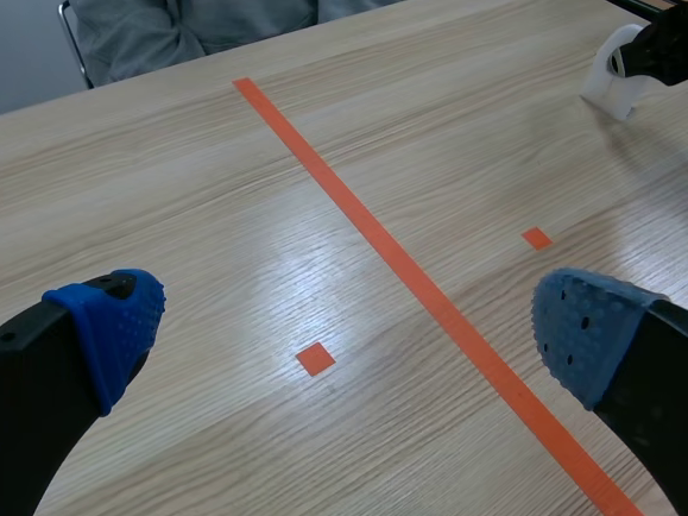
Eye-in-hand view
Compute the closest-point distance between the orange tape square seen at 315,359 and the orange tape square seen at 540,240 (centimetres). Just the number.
20.0
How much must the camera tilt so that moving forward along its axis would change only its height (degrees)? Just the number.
37
